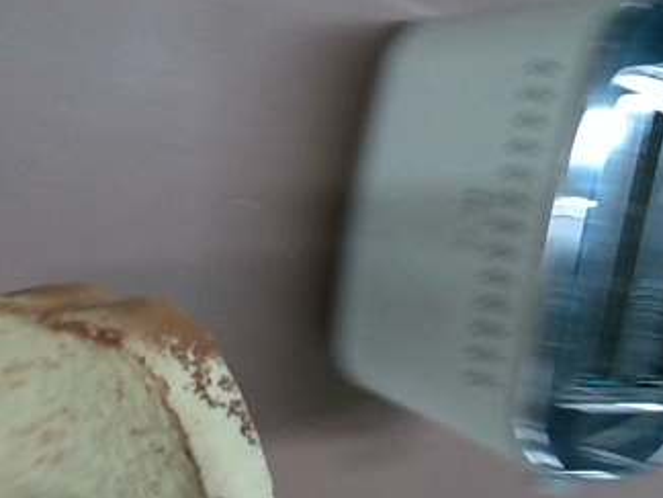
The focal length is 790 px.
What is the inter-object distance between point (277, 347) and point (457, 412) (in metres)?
0.127

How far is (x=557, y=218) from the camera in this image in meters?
0.384

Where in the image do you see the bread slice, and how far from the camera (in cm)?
[25, 449], 16.8 cm

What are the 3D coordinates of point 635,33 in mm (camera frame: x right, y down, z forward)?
(140, -99, 383)

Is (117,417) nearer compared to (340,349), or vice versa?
(117,417)

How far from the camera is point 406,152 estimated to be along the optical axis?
48.6 cm

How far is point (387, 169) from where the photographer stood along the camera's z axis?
19.65 inches

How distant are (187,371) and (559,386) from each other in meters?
0.279

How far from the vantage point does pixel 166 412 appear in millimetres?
149

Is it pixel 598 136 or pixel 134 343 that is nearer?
pixel 134 343

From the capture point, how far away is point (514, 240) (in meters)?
0.402

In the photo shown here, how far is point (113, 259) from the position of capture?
0.435 metres

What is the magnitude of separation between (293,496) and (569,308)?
0.246 metres

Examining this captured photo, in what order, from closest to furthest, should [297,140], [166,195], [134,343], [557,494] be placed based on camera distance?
[134,343] < [166,195] < [297,140] < [557,494]

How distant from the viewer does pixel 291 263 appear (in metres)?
0.503

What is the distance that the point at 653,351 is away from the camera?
1.435 feet

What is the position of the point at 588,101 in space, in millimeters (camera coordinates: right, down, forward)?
(118, -68, 379)

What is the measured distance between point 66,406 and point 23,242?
0.268 metres
